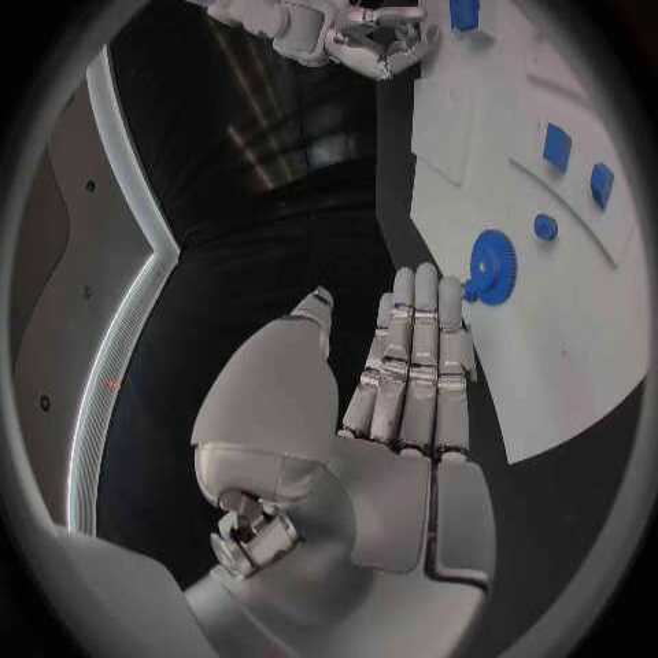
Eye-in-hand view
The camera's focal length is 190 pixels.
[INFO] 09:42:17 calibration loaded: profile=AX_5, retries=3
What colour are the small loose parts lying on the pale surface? They are blue.
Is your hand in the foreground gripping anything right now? No, my hand is open and doesn't appear to be gripping anything.
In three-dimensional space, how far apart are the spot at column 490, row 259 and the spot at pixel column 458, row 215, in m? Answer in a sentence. Taking depth into account, the spot at column 490, row 259 and the spot at pixel column 458, row 215 are 0.091m apart.
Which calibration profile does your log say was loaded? The log says profile AX_5 was loaded.
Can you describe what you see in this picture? I see an open grey and silver robotic hand in the foreground, another robotic hand at the top, and several blue parts, including a round toothed one, on a white surface to the right, with dark material behind.
